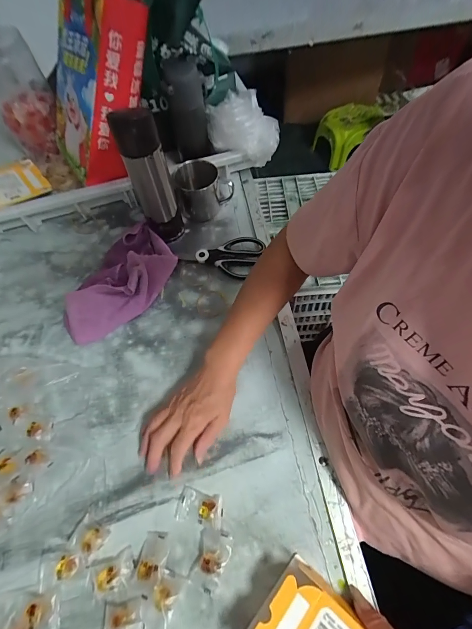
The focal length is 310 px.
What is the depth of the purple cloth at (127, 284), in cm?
54.1
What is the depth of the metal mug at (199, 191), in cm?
60.9
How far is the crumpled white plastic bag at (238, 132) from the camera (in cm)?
59.1
